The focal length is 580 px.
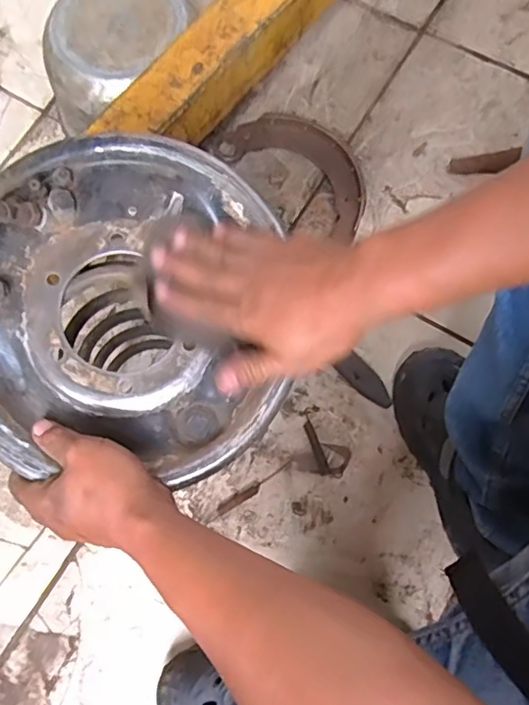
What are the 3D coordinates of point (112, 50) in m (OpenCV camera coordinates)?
(-0.185, -0.363, 0.744)

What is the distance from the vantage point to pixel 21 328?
17.16 inches

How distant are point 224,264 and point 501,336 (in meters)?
0.26

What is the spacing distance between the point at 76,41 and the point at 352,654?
0.77 m

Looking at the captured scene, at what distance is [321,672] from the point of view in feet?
0.83

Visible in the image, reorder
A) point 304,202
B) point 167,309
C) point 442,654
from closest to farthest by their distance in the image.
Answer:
point 442,654, point 167,309, point 304,202

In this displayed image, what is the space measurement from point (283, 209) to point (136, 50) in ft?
0.86

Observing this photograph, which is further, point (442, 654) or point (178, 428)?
point (178, 428)

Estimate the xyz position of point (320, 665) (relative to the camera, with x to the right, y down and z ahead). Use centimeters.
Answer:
(2.5, 14.3, 25.5)

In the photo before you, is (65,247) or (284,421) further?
(284,421)

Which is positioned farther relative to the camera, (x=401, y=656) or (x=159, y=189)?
(x=159, y=189)

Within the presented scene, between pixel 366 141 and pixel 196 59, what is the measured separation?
285mm

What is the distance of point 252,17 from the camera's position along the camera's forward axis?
2.310 ft

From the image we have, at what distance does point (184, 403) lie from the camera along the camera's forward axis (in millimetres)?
447

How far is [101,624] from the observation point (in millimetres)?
657

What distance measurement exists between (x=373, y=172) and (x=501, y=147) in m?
0.18

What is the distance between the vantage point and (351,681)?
0.25 metres

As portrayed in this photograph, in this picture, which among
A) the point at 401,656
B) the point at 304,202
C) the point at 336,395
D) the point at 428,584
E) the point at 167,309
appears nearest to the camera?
the point at 401,656

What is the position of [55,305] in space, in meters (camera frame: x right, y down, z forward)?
(-0.156, -0.034, 0.438)

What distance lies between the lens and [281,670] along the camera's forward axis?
259 mm

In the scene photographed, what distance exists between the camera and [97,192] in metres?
0.46

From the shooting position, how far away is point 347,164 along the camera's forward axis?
2.670 ft

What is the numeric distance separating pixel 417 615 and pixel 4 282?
552mm
